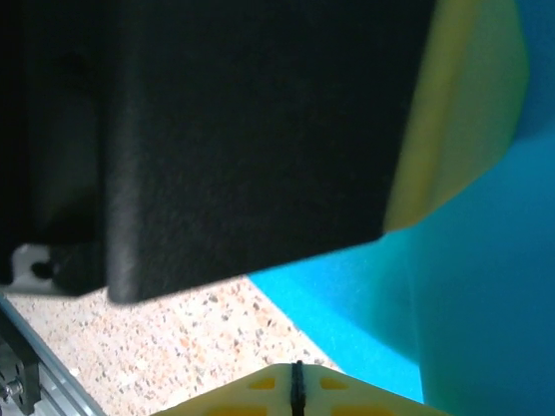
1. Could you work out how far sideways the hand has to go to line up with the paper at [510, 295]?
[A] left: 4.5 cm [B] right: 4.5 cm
B
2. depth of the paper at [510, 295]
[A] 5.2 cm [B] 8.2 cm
B
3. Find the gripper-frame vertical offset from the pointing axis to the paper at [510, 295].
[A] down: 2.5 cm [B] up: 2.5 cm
B
